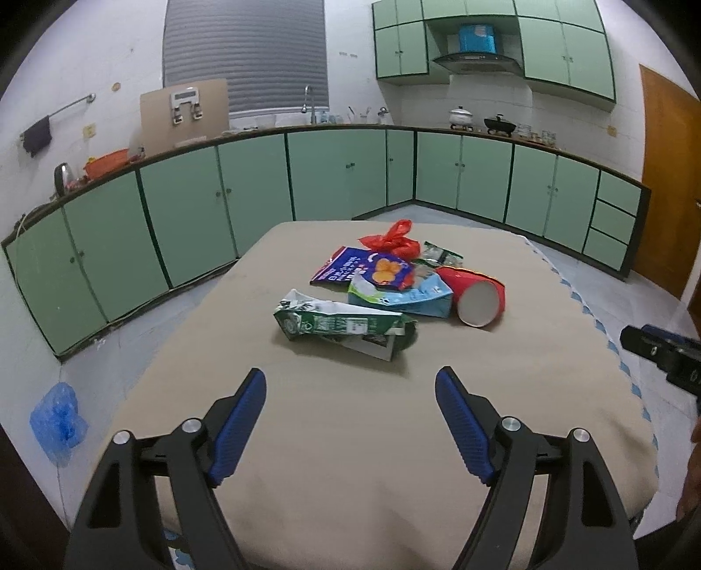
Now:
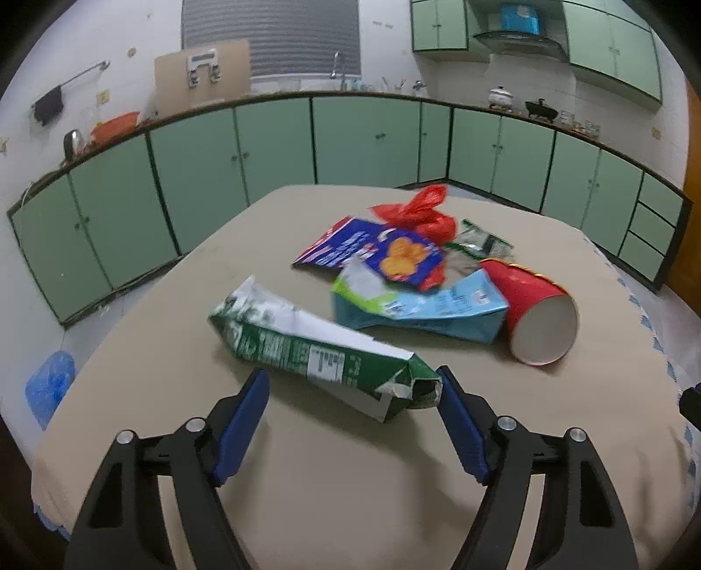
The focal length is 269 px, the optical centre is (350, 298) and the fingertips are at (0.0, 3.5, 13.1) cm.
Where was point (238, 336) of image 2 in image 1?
[299, 320]
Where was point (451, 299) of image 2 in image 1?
[418, 293]
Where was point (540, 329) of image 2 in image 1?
[475, 302]
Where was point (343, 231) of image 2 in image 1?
[341, 257]
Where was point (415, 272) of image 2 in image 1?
[394, 279]
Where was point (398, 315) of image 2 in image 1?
[387, 303]
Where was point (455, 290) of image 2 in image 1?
[421, 288]
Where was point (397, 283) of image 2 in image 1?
[384, 286]
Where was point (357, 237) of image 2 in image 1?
[352, 260]
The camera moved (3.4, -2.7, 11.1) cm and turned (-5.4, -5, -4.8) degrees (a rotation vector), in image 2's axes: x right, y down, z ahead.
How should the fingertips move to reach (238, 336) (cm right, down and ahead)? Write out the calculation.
Match in image 1: (299, 320)
Lens distortion: too large to triangulate
Estimated depth ≈ 14.3 cm
Right of the camera ≈ -6.4 cm
Down from the camera ≈ 2.2 cm
Offset = (right, down, depth) - fingertips = (-6.4, 2.2, 14.3) - (0.0, 3.5, 13.1) = (-6.4, -1.3, 1.2) cm
Is that point where the fingertips would close? no
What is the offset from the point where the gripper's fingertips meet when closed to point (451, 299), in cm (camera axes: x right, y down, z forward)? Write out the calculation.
Match in image 1: (418, 293)
Lens distortion: small
With the camera's turn undone = (418, 293) rotated by (5.4, 5, 4.8) degrees = (445, 274)
Parallax in y = 274 - 299 = -25 px
Pixels from centre = 274 - 298 = -24 px
Depth = (focal length · move down - pixels from centre · move ahead) / parallax = (269 · (-2.7) - (-24) · 11.1) / (-25) = (-726.3 - (-266.4)) / (-25) = -459.9 / (-25) = 18.4 cm
Right of the camera ≈ 7.2 cm
Down from the camera ≈ 0.1 cm
Offset = (right, down, depth) - fingertips = (7.2, 0.1, 18.4) - (0.0, 3.5, 13.1) = (7.2, -3.4, 5.3) cm
Is that point where the fingertips would close? no
